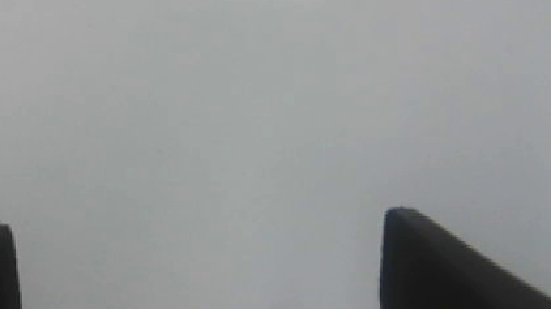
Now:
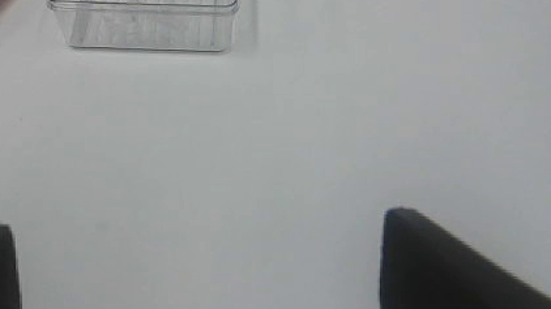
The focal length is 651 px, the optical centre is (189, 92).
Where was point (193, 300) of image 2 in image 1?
[239, 244]
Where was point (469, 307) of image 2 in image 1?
on the gripper
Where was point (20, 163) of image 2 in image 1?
[82, 73]
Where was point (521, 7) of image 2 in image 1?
out of view
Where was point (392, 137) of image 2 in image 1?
[480, 107]
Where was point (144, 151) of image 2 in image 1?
[210, 81]
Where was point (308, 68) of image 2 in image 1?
[400, 16]
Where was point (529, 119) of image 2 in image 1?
out of view
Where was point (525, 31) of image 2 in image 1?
out of view
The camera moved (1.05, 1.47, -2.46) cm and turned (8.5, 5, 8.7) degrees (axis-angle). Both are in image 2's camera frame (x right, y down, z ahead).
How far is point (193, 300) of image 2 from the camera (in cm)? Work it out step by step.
In image 1: (239, 244)
Lens distortion: small
Corrected for the turn = (239, 244) rotated by (-8.5, -5, -8.7) degrees = (214, 343)
Shift in y = 343 - 300 = 43 px
Pixels from centre = 343 - 92 = 251 px
Depth = (focal length * move down - pixels from centre * move ahead) / shift = (651 * 1.47 - 251 * (-2.46)) / 43 = (956.97 - (-617.46)) / 43 = 1574.43 / 43 = 36.6 cm
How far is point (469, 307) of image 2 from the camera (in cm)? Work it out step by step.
In image 1: it moves with the camera, so can't triangulate
Estimated depth: about 8.8 cm
